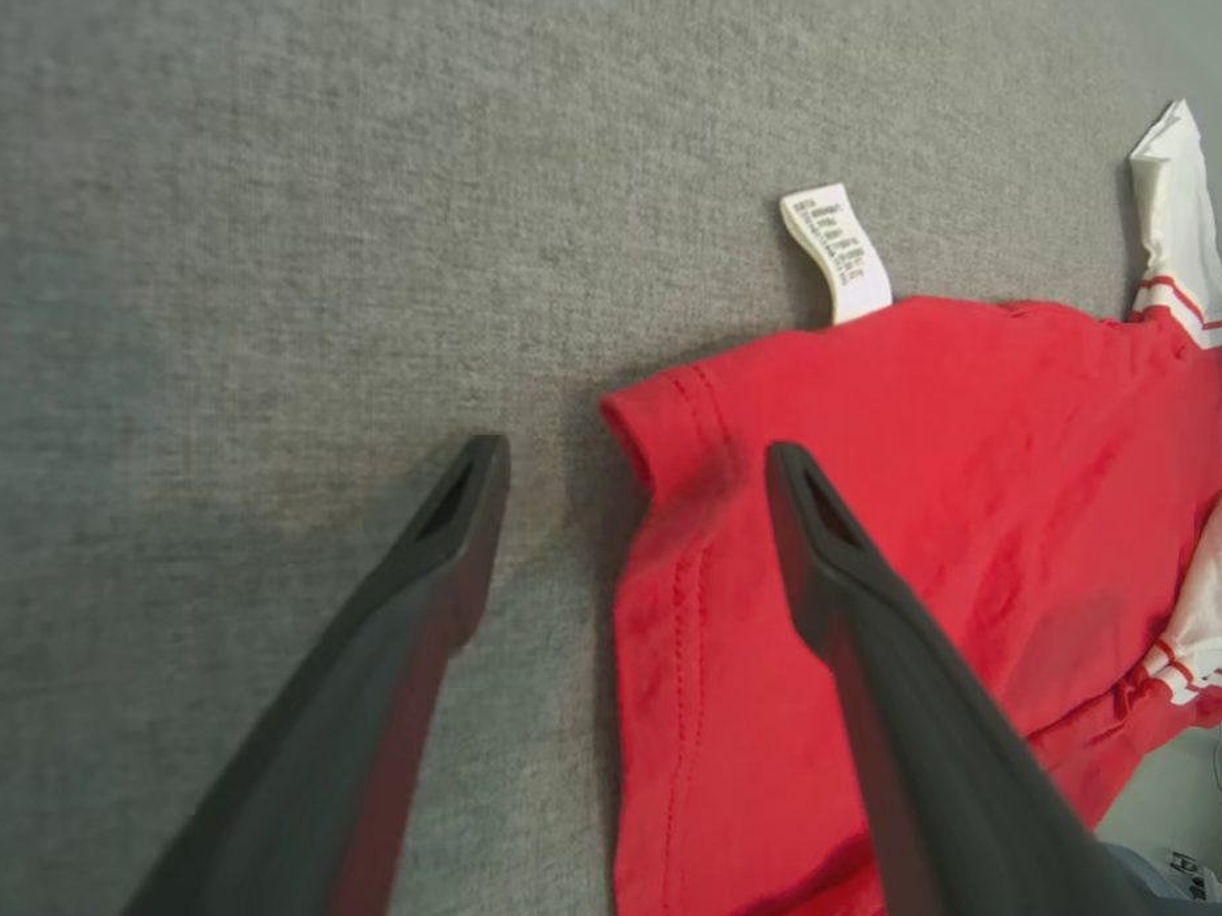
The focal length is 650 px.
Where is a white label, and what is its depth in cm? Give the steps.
Location: (831, 236)
Opposite edges: (807, 190), (868, 313)
Span in pixels = sqrt((868 - 807)^2 + (313 - 190)^2) = 137 px
Real span ≈ 3.1 cm
Distance from the camera = focal length * real span / span in pixels = 650 * 3.1 / 137 = 14.7 cm
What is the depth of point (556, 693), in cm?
11.9
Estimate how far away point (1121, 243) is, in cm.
25.1
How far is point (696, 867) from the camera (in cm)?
13.7
